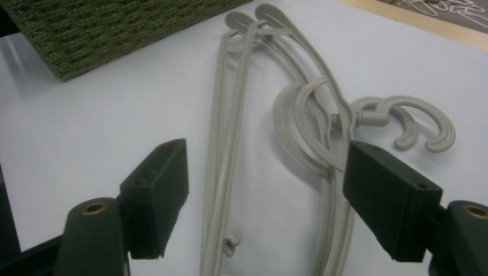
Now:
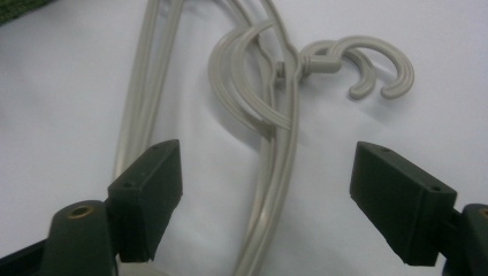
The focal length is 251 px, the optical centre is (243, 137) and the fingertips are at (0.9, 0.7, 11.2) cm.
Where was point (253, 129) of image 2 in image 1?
[313, 168]
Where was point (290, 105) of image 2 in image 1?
[346, 152]
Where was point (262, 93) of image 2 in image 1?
[320, 138]
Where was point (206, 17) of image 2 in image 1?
[266, 72]
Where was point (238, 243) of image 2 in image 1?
[307, 269]
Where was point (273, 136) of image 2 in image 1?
[333, 178]
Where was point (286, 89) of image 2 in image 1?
[342, 138]
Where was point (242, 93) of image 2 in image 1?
[302, 133]
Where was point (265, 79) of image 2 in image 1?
[322, 129]
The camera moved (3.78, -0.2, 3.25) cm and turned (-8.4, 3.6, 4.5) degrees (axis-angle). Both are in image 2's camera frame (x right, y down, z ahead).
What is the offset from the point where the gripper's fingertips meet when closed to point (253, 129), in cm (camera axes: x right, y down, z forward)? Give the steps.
Same point in image 1: (313, 168)
Lens distortion: small
Corrected for the turn = (313, 168) rotated by (8.4, -3.6, -4.5) degrees = (297, 126)
Disparity in x = 297 - 253 = 44 px
Pixels from centre = 297 - 243 = 54 px
Depth = (focal length * move right - pixels from centre * move ahead) / disparity = (251 * 3.78 - 54 * 3.25) / 44 = (948.78 - 175.5) / 44 = 773.28 / 44 = 17.6 cm
Right of the camera = (x - centre x) * depth / focal length = (253 - 243) * 17.6 / 251 = 0.7 cm
Down from the camera = (y - centre y) * depth / focal length = (129 - 137) * 17.6 / 251 = -0.6 cm
From the fingertips = (right, down, depth) - fingertips = (0.7, -0.6, 17.6) - (0.9, 0.7, 11.2) = (-0.2, -1.3, 6.4) cm
Is that point where the fingertips would close? no
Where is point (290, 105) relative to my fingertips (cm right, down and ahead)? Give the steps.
Same point in image 1: (346, 152)
Lens distortion: small
Corrected for the turn = (346, 152) rotated by (8.4, -3.6, -4.5) degrees = (328, 108)
Disparity in x = 328 - 290 = 38 px
Pixels from centre = 328 - 243 = 85 px
Depth = (focal length * move right - pixels from centre * move ahead) / disparity = (251 * 3.78 - 85 * 3.25) / 38 = (948.78 - 276.25) / 38 = 672.53 / 38 = 17.7 cm
Right of the camera = (x - centre x) * depth / focal length = (290 - 243) * 17.7 / 251 = 3.3 cm
Down from the camera = (y - centre y) * depth / focal length = (105 - 137) * 17.7 / 251 = -2.3 cm
From the fingertips = (right, down, depth) - fingertips = (3.3, -2.3, 17.7) - (0.9, 0.7, 11.2) = (2.4, -3.0, 6.5) cm
Is that point where the fingertips would close? no
